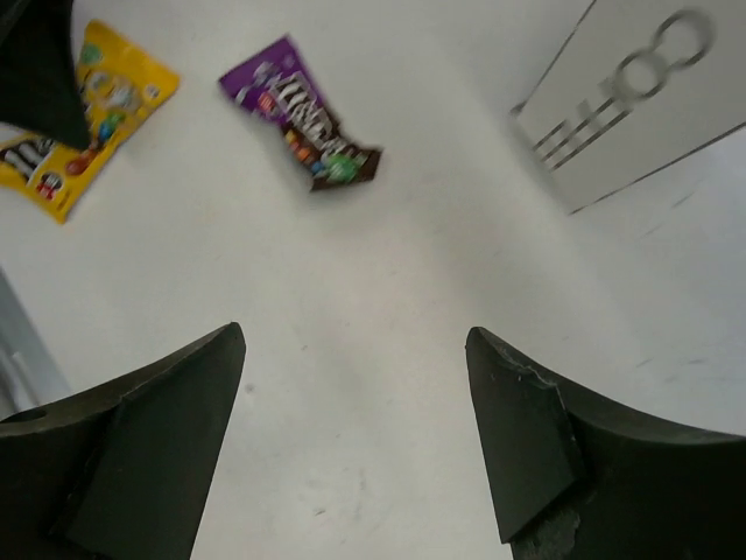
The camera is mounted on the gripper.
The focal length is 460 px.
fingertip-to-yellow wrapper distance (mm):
284
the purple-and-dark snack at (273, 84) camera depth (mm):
318
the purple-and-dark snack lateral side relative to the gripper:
left
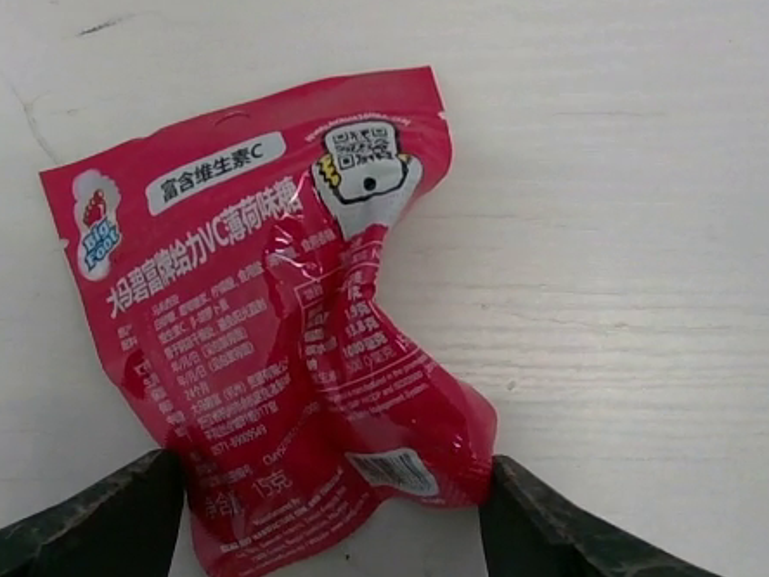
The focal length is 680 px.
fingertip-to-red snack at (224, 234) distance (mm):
55
